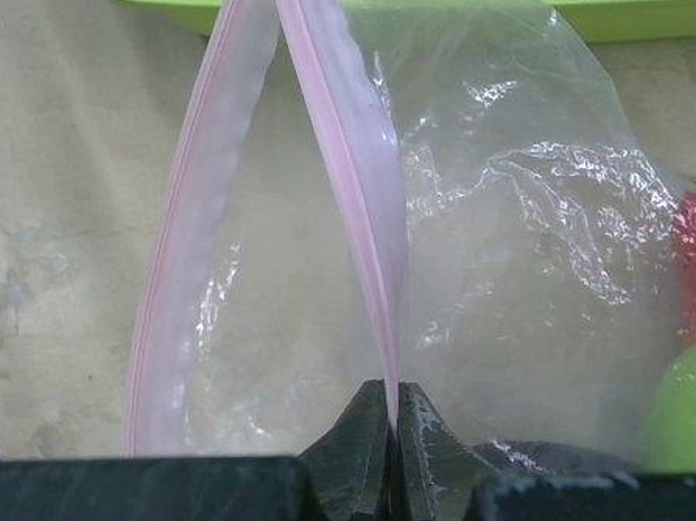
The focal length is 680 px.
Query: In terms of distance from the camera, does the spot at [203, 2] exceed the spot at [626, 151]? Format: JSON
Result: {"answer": true}
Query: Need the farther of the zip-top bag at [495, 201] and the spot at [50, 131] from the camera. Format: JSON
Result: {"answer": "spot at [50, 131]"}
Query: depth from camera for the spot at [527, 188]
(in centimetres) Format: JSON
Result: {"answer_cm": 21.2}
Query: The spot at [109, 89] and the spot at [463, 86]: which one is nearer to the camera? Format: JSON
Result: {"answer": "spot at [463, 86]"}
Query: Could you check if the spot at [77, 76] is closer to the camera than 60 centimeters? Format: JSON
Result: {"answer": true}
